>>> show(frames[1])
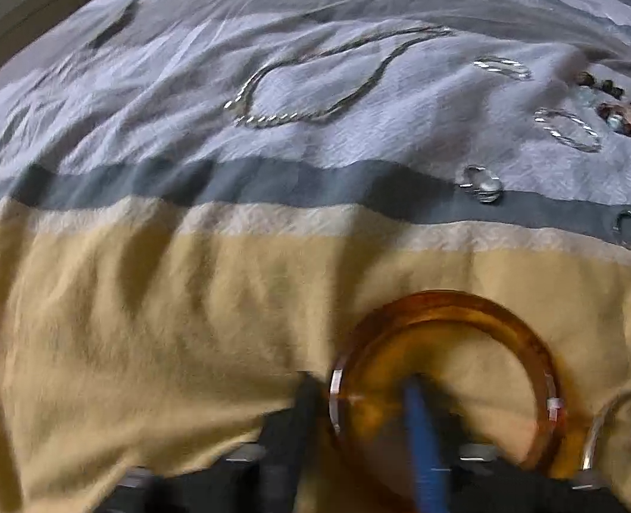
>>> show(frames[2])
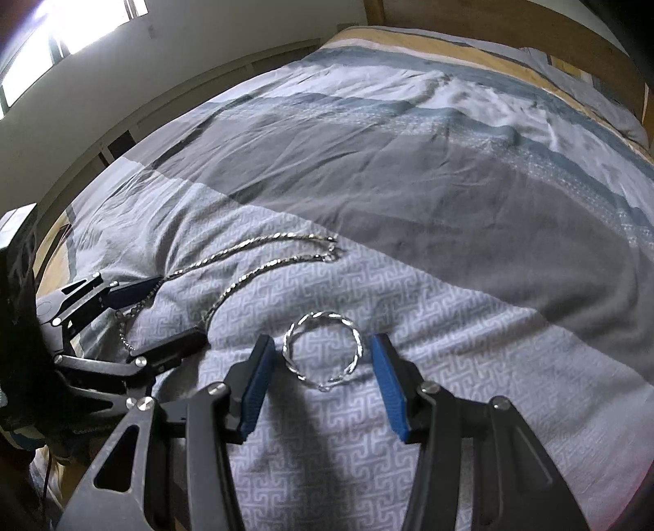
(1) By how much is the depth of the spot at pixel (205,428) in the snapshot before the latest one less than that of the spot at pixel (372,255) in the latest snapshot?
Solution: 3.8 cm
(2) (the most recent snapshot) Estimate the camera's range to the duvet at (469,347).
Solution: roughly 9.7 cm
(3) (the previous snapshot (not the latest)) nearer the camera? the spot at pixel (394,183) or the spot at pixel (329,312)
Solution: the spot at pixel (329,312)
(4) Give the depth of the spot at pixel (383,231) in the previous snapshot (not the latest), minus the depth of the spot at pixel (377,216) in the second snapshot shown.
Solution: -2.5 cm
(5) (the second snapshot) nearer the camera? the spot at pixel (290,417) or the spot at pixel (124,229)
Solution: the spot at pixel (290,417)
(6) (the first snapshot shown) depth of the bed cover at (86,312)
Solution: roughly 12.4 cm
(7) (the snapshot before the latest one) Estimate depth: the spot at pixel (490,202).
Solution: roughly 13.5 cm
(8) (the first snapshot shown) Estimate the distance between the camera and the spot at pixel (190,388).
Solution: roughly 10.8 cm
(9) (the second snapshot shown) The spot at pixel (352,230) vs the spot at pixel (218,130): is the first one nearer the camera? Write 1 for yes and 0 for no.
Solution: 1
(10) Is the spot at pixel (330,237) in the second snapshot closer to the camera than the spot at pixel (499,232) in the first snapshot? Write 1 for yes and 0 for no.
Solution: 0
